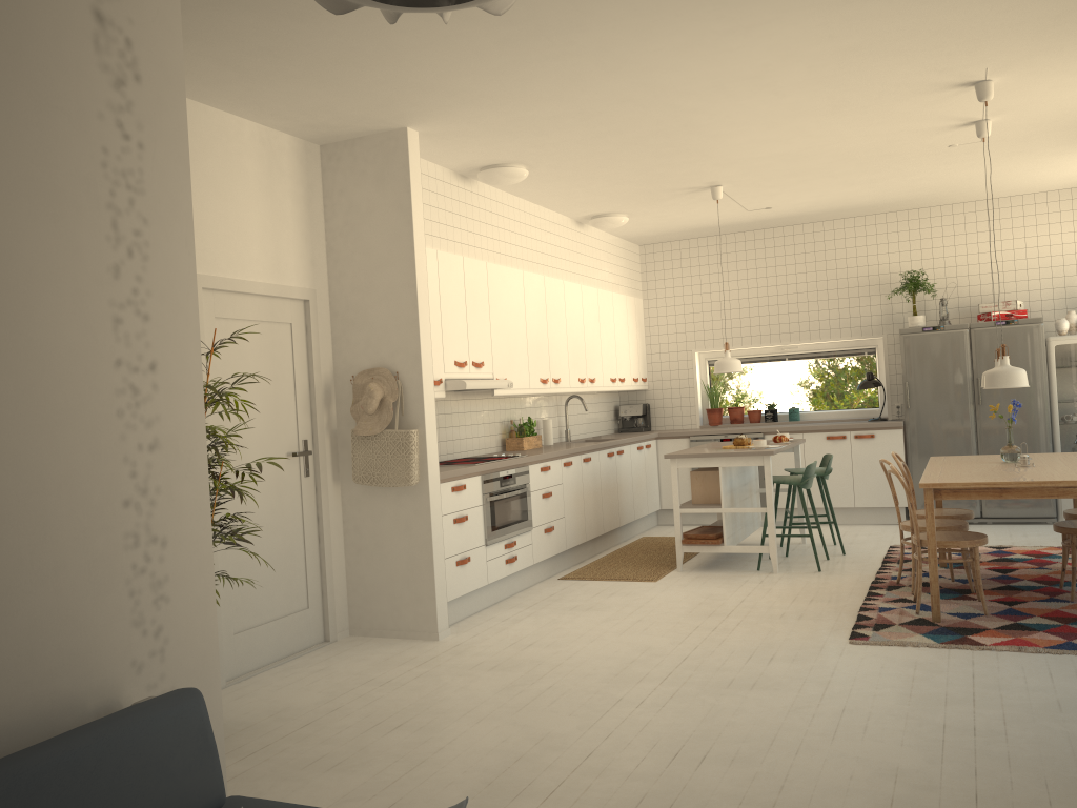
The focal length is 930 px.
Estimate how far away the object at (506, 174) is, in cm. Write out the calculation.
Opposite edges: (477, 175), (528, 175)
True size ≈ 34.9 cm
Size in pixels = 528 − 477 = 51 px
Depth = focal length × true size ÷ size in pixels = 930 × 34.9 ÷ 51 = 636.4 cm
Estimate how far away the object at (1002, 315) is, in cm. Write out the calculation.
Opposite edges: (976, 317), (1027, 314)
True size ≈ 45.0 cm
Size in pixels = √((1027 − 976)² + (317 − 314)²) = 51 px
Depth = focal length × true size ÷ size in pixels = 930 × 45.0 ÷ 51 = 820.6 cm
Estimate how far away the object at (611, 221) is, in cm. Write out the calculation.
Opposite edges: (587, 220), (628, 220)
True size ≈ 36.7 cm
Size in pixels = 628 − 587 = 41 px
Depth = focal length × true size ÷ size in pixels = 930 × 36.7 ÷ 41 = 832.5 cm
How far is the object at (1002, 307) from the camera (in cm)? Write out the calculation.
Opposite edges: (978, 308), (1025, 304)
True size ≈ 41.2 cm
Size in pixels = √((1025 − 978)² + (308 − 304)²) = 47 px
Depth = focal length × true size ÷ size in pixels = 930 × 41.2 ÷ 47 = 815.2 cm
